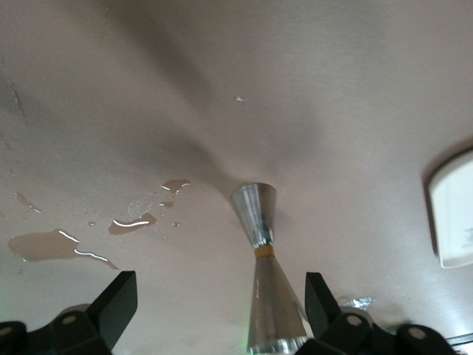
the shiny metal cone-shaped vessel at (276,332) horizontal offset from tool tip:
right 0.032 m
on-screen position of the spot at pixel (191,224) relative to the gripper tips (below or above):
above
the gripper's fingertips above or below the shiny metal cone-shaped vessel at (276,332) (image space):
above
